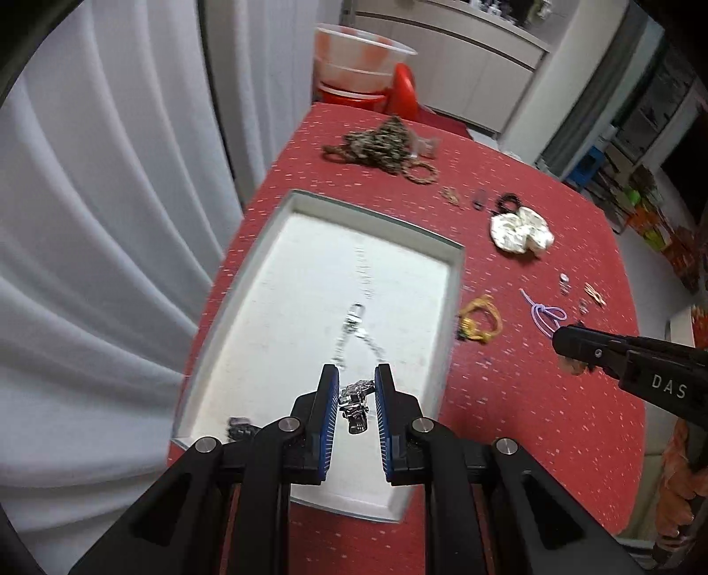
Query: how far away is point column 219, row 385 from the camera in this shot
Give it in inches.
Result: That's 9 inches.
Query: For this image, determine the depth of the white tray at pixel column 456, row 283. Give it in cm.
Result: The camera is 27 centimeters from the white tray at pixel column 456, row 283.
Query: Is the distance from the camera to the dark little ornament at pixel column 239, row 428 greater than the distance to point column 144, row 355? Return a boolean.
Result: false
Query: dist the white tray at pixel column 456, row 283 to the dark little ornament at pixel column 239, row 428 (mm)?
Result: That's roughly 253 millimeters.
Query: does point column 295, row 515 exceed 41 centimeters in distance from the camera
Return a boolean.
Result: false
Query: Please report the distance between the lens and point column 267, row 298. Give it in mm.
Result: Roughly 269 millimeters from the viewpoint.
